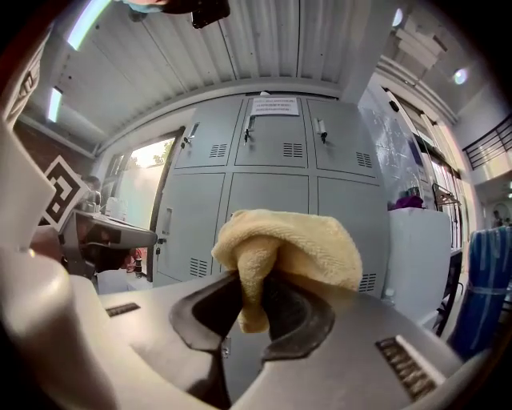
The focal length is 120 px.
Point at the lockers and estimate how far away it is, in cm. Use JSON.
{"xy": [265, 199], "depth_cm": 37.9}
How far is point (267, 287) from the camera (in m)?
0.09
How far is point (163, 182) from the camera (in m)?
1.29
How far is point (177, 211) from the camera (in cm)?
41.8
